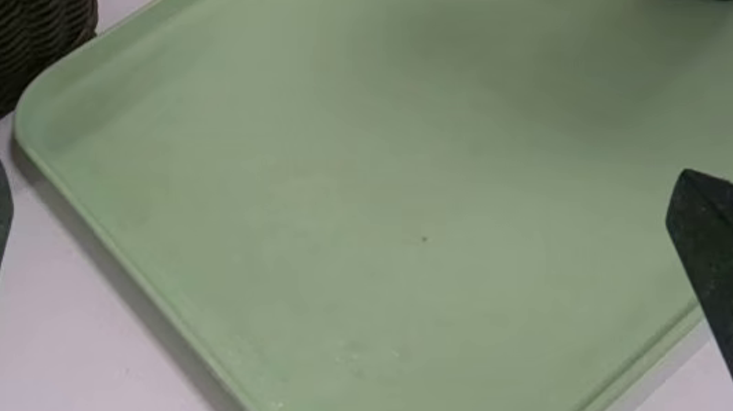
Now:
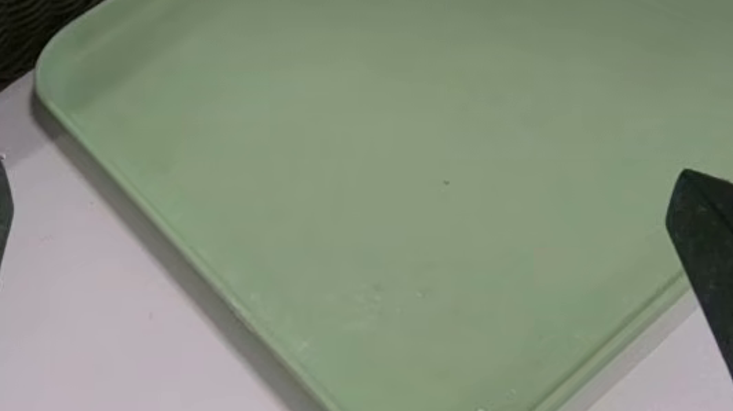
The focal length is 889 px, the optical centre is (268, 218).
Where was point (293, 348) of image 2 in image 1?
[270, 407]
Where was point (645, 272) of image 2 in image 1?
[622, 334]
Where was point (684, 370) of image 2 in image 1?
out of view
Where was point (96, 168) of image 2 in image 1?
[75, 215]
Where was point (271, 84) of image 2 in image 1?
[251, 132]
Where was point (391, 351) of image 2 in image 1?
out of view
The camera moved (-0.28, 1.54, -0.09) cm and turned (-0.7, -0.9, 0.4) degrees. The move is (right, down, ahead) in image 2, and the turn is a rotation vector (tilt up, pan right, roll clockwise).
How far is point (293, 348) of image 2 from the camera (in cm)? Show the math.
Same point in image 1: (270, 407)
Lens distortion: small
Without the rotation = (270, 407) rotated by (0.7, 0.9, -0.4) degrees = (285, 396)
Disparity in y = 396 - 348 = 48 px
Pixels from centre = 396 - 218 = 178 px
Depth = (focal length × move down - pixels from centre × move ahead) / disparity = (889 × 1.54 - 178 × (-0.09)) / 48 = (1369.06 - (-16.02)) / 48 = 1385.08 / 48 = 28.9 cm
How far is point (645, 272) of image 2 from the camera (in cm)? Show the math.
Same point in image 1: (622, 334)
Lens distortion: small
Without the rotation = (622, 334) rotated by (0.7, 0.9, -0.4) degrees = (639, 321)
Disparity in y = 321 - 272 = 49 px
Pixels from centre = 321 - 218 = 103 px
Depth = (focal length × move down - pixels from centre × move ahead) / disparity = (889 × 1.54 - 103 × (-0.09)) / 49 = (1369.06 - (-9.27)) / 49 = 1378.33 / 49 = 28.1 cm
